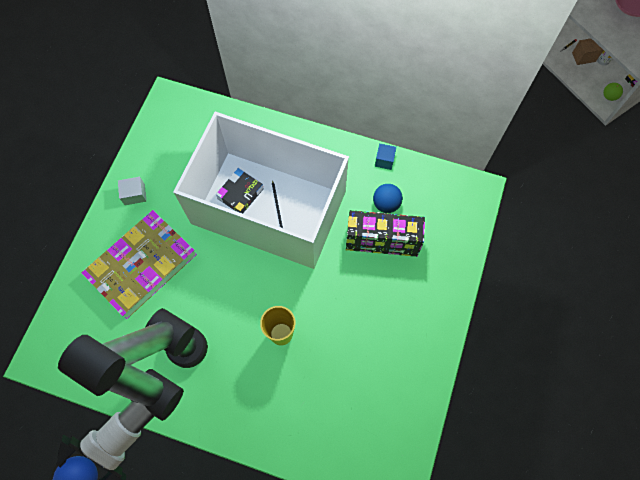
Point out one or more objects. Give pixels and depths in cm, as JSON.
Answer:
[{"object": "cup", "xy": [278, 324], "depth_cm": 126.3}, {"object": "box", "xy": [385, 233], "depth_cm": 123.7}]

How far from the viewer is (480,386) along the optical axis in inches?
76.93

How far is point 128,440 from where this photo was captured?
3.354ft

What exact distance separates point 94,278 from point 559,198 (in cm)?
165.8

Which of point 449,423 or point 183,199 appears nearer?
point 183,199

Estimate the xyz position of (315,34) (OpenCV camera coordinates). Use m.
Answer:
(-0.012, -0.565, 1.638)

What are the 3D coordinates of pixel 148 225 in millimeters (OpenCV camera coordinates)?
(-379, -32, 1316)

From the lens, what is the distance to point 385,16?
148.7 cm

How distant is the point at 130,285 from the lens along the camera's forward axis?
4.160 feet

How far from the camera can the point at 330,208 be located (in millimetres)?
1220

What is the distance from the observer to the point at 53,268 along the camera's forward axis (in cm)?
210.3

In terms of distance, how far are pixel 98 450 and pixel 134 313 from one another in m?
0.329

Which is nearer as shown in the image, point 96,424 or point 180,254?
point 180,254

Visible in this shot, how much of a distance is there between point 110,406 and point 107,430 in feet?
0.656

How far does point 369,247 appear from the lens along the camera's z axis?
1292 mm

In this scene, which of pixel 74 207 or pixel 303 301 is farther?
pixel 74 207

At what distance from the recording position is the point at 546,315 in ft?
6.679

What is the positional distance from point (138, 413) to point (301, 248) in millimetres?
435
